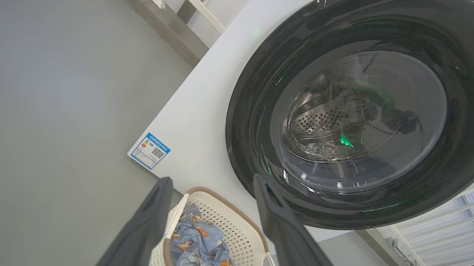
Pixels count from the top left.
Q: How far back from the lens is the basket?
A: 55.2 cm.
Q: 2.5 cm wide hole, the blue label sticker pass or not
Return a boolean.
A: False
